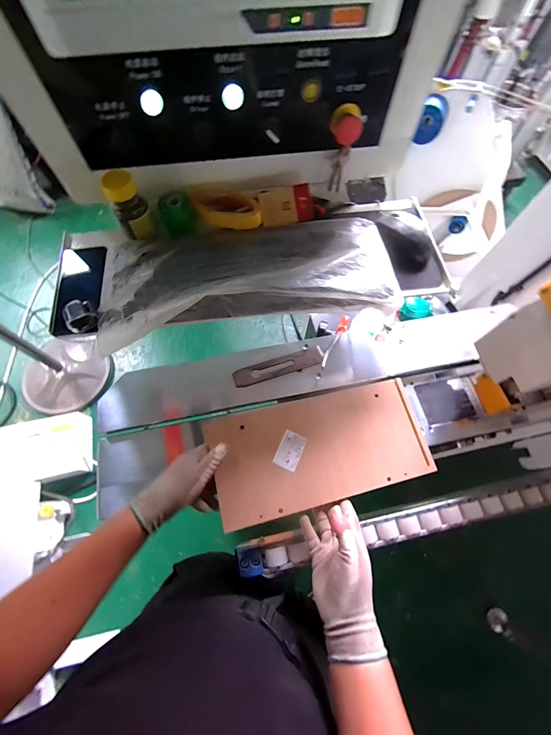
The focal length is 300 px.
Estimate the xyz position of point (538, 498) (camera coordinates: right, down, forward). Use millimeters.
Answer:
(456, 227, 514)

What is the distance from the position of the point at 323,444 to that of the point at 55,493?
1174 millimetres

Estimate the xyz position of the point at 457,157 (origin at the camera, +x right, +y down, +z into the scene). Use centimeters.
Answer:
(71.3, -82.0, 115.9)

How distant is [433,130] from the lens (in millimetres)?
1125

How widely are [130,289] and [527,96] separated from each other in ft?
7.936

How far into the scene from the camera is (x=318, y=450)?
19.82 inches

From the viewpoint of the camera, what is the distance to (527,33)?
145.4cm

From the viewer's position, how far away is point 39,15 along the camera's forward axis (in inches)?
13.20

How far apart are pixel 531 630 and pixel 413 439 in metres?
1.568

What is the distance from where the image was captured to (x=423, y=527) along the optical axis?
50.0 centimetres

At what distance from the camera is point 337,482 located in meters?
0.488

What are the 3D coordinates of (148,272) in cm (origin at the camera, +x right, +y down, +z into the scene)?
(-19.6, -14.7, 46.0)

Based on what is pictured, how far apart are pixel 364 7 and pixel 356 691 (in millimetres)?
766

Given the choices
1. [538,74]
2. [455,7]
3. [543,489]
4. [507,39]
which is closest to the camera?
[455,7]

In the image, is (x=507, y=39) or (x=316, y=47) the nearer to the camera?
(x=316, y=47)

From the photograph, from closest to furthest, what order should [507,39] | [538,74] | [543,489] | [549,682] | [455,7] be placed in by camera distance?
[455,7]
[543,489]
[549,682]
[507,39]
[538,74]

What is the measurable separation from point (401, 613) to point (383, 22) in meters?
1.594

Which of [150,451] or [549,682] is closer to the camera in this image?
[150,451]

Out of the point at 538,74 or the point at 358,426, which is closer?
the point at 358,426

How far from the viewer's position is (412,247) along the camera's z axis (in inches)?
19.79

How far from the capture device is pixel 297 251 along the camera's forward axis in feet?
1.574

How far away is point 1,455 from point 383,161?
5.191 ft

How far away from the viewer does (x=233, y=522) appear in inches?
17.68
